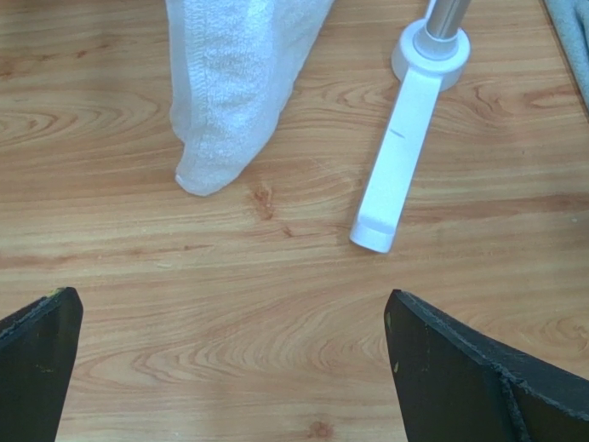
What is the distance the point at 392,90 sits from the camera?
47.5 cm

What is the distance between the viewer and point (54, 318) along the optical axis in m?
0.121

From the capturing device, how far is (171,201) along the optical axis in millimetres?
421

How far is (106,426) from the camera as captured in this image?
0.354 meters

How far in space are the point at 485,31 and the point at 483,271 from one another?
0.223 meters

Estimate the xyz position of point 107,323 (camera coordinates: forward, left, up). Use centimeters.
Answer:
(38.1, 13.4, -7.3)

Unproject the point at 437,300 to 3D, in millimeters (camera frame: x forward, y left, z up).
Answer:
(409, -101, -57)

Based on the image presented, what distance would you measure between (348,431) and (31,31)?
423 millimetres

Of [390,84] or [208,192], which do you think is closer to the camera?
[208,192]

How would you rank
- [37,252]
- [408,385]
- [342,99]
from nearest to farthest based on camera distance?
[408,385] → [37,252] → [342,99]

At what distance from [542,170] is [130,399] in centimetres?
35.7

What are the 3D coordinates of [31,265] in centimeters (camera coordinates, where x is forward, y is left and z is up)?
(39.2, 19.7, -3.3)

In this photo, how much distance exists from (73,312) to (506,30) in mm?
482

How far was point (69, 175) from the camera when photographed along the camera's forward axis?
0.422 metres

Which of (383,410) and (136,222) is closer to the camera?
(383,410)

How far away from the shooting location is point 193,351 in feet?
1.242

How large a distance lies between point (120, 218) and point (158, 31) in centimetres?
18.1

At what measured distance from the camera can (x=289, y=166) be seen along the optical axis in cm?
44.0

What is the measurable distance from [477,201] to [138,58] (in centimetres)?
30.4

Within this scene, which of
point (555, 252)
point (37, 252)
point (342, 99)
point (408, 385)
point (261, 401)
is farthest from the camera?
point (342, 99)

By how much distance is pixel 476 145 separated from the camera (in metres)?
0.461

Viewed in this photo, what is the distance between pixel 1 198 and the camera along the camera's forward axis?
410 millimetres
